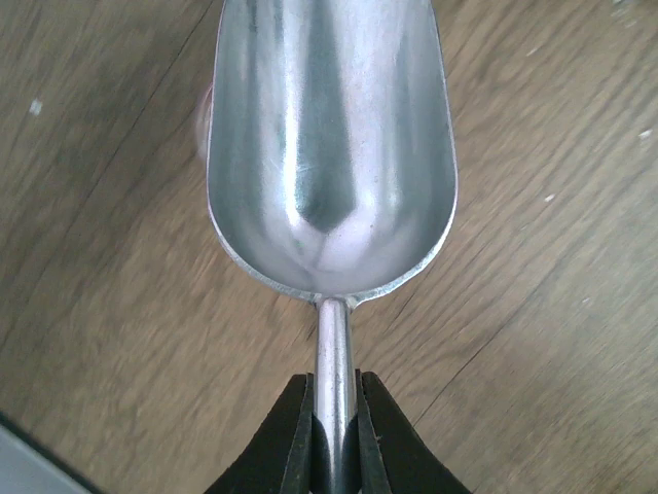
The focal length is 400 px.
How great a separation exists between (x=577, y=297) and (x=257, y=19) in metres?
0.262

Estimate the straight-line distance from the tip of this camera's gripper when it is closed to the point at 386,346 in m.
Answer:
0.193

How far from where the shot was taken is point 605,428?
27.5cm

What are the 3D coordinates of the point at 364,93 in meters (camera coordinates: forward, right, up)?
(0.105, 0.008, 0.041)

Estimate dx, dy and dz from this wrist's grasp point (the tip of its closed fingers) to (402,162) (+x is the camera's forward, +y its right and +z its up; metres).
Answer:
(0.006, 0.017, 0.057)

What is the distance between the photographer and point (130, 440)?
307 millimetres

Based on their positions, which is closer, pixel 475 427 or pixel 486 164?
pixel 486 164

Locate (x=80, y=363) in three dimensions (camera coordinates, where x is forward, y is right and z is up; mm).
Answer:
(304, -193, -86)

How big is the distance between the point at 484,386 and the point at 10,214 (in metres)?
0.367

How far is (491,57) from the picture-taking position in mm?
255

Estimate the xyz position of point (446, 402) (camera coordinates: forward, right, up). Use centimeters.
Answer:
(28.3, 8.0, -10.7)

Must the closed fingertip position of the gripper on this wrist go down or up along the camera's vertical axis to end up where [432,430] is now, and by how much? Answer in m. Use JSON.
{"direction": "down", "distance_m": 0.094}

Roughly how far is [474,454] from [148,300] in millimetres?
260

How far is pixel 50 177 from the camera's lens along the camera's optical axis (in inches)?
11.43

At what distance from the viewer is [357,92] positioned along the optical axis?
105 mm

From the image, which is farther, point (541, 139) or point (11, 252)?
point (11, 252)

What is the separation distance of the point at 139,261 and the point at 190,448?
0.146 m

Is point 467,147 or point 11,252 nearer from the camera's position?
point 467,147

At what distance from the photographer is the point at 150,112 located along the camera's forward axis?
27.8cm

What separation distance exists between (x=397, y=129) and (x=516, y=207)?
192 millimetres

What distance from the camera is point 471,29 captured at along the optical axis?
0.254 m

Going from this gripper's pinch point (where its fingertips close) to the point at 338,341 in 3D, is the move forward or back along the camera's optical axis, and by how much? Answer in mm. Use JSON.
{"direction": "back", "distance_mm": 22}

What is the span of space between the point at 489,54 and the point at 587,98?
68 mm

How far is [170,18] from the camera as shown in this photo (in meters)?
0.270

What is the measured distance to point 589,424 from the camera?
276mm
